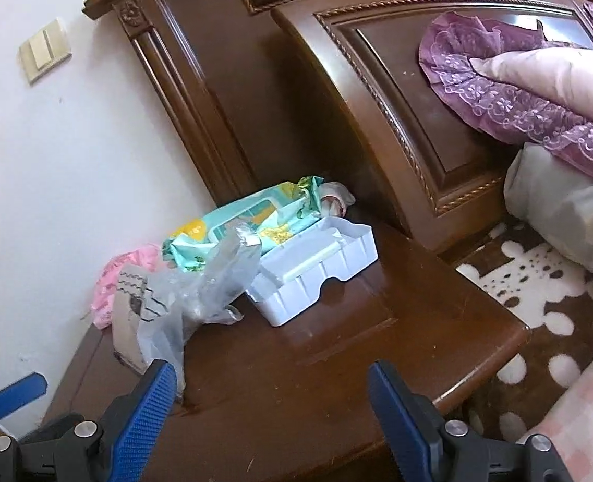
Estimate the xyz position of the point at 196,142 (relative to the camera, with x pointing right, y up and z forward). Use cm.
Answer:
(-13.5, 13.8, 41.3)

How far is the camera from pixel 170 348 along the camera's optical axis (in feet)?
0.730

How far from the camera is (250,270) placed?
23.3 cm

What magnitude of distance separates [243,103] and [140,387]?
413 millimetres

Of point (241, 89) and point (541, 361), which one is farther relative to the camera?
point (241, 89)

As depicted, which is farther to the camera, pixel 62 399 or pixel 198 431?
pixel 62 399

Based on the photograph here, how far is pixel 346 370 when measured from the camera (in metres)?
0.183

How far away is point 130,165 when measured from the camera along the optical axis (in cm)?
43.2

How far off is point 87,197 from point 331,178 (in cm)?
38.2

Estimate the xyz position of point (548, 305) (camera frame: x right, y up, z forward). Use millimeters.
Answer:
(228, -48, 218)

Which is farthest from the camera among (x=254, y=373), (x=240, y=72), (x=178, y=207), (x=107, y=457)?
(x=178, y=207)

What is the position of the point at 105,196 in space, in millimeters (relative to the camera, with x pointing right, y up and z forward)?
(-297, 78, 436)

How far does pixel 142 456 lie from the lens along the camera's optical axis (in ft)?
0.214

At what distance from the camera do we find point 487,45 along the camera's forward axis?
29.8 centimetres

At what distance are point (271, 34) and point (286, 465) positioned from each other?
486mm

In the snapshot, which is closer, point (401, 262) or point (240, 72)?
point (401, 262)

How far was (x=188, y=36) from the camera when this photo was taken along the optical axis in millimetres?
363

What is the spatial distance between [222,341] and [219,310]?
0.027 metres

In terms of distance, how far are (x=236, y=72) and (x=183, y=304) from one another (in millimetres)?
330

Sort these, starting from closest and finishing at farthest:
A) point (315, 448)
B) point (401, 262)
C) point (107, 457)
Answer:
1. point (107, 457)
2. point (315, 448)
3. point (401, 262)

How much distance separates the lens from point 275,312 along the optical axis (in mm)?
244

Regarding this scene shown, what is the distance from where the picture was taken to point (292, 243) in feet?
0.994

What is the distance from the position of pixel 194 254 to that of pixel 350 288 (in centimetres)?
16.7
